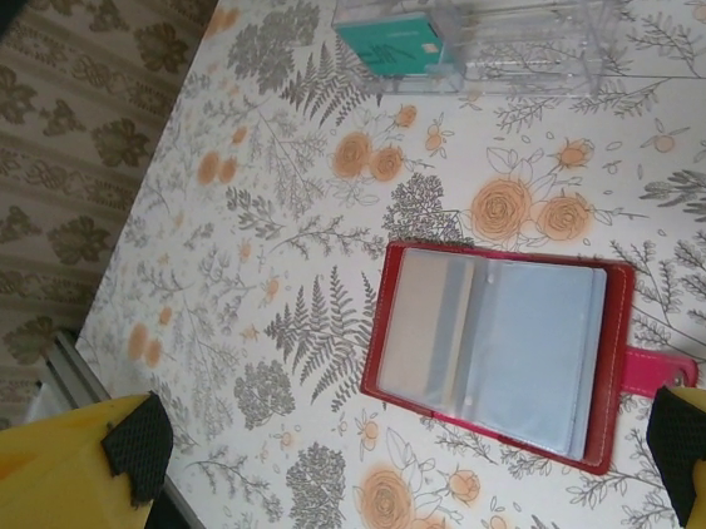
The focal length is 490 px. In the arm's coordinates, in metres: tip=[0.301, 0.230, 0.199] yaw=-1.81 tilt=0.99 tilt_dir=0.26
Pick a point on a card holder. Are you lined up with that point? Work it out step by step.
Card holder: pixel (503, 354)
Spot straight below the gripper: (634, 417)
Gap right in the picture: about -0.061 m
Gap up in the picture: about 0.035 m
Picture right, in the arm's axes = (cos(yaw), sin(yaw)) = (cos(-1.81), sin(-1.81)) = (-0.237, -0.972)
Picture up, in the arm's axes = (-sin(yaw), cos(yaw)) = (0.972, -0.237)
Move = gap right * picture right + gap up * picture up = -0.061 * (-0.237, -0.972) + 0.035 * (0.972, -0.237) = (0.048, 0.051) m
Target = tip + move = (0.301, 0.230) + (0.048, 0.051) = (0.349, 0.281) m
Distance to move = sqrt(0.048^2 + 0.051^2) = 0.070 m
Lined up (within 0.02 m)? 0.070 >= 0.02, so no
